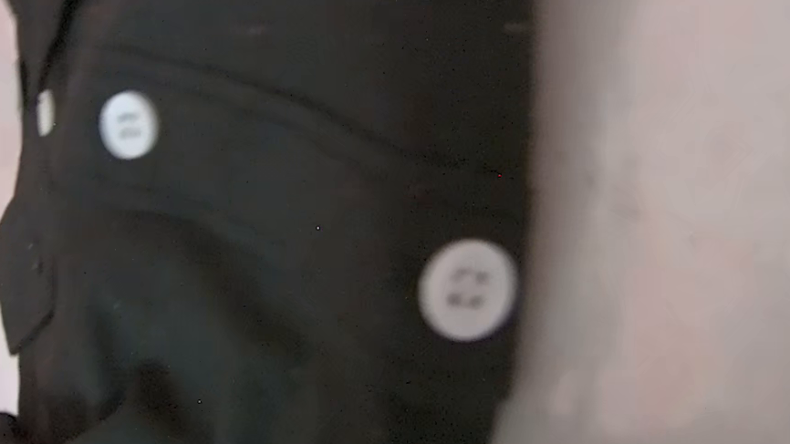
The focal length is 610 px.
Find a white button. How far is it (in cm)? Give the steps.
Pixel: (467, 293)
Opposite edges: (467, 240), (467, 341)
Apparent span = 341 - 240 = 101 px
Physical span ~ 1.3 cm
Depth = focal length * physical span / apparent span = 610 * 1.3 / 101 = 7.9 cm
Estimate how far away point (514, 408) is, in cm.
8.7
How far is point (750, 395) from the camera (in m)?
0.064
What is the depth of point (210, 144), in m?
0.096
